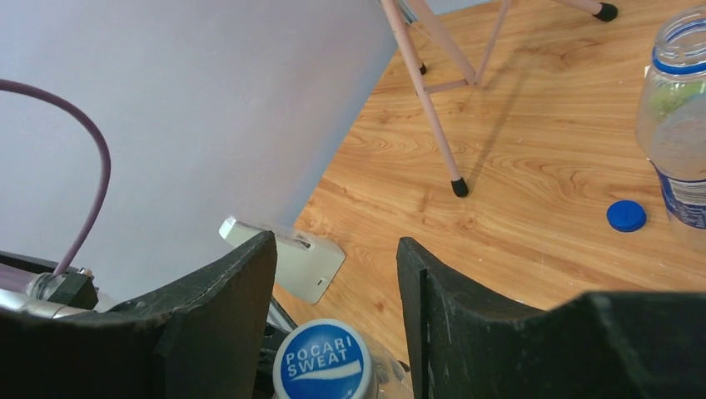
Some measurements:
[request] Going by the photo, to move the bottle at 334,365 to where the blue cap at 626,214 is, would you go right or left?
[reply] Right
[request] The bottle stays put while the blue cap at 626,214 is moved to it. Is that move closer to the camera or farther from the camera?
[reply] Closer
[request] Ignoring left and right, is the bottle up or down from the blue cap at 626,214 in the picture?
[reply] Down
